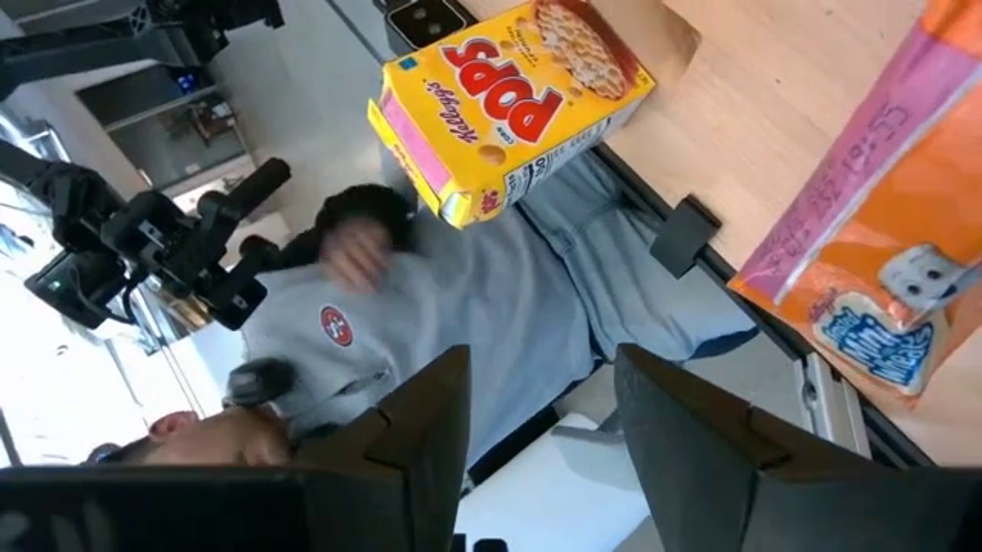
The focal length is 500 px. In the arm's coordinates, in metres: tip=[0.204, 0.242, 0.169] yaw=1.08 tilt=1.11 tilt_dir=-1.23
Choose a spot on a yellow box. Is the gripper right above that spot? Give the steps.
Yellow box: pixel (516, 92)
Going straight down, the gripper lands at: (946, 68)
Offset right in the picture ≈ -0.119 m
Offset up in the picture ≈ -0.055 m
Picture right, in the arm's axes = (cos(yaw), sin(yaw)) = (cos(1.08), sin(1.08)) = (0.471, 0.882)
Picture up, in the arm's axes = (-sin(yaw), cos(yaw)) = (-0.882, 0.471)
Move = offset right · picture right + offset up · picture up = -0.119 · (0.471, 0.882) + (-0.055) · (-0.882, 0.471) = (-0.008, -0.131) m
New position = tip + move = (0.204, 0.242) + (-0.008, -0.131) = (0.196, 0.111) m
Distance to move = √((-0.008)² + (-0.131)²) = 0.131 m
Lined up (within 0.02 m)? 0.131 ≥ 0.02, so no
